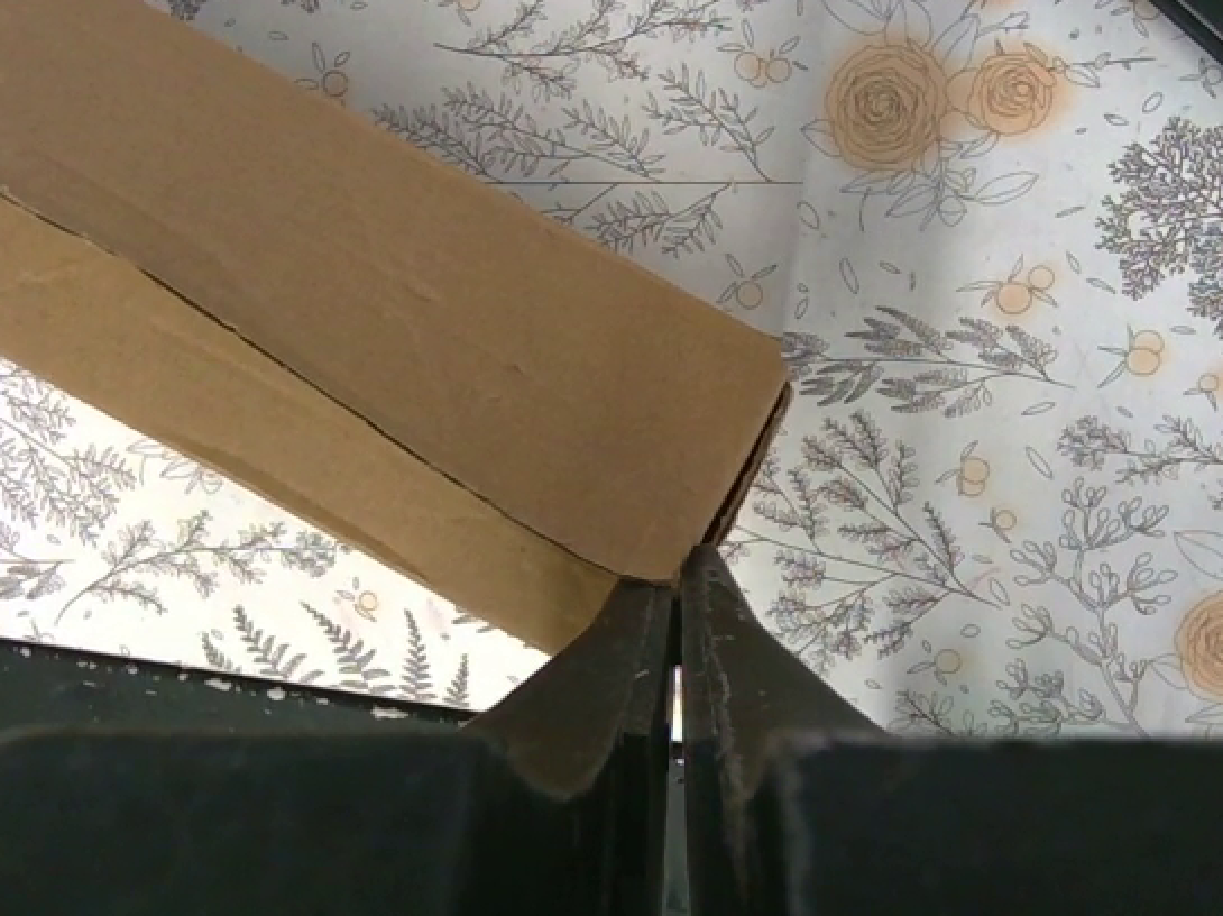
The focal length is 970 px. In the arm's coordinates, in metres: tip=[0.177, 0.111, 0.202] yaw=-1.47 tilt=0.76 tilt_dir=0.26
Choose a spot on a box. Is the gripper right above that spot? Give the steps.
Box: pixel (3, 142)
Going straight down, the gripper lands at: (769, 428)
Error right in the image ≈ -0.107 m
Error up in the image ≈ 0.067 m
Image right, in the arm's axes = (cos(yaw), sin(yaw)) = (cos(-1.47), sin(-1.47)) = (0.101, -0.995)
Image up, in the arm's axes = (-sin(yaw), cos(yaw)) = (0.995, 0.101)
Move = error right × image right + error up × image up = -0.107 × (0.101, -0.995) + 0.067 × (0.995, 0.101) = (0.056, 0.113) m
Target = tip + move = (0.177, 0.111) + (0.056, 0.113) = (0.233, 0.224) m
Length of the move = √(0.056² + 0.113²) = 0.126 m
Lined up (within 0.02 m)? 0.126 ≥ 0.02, so no
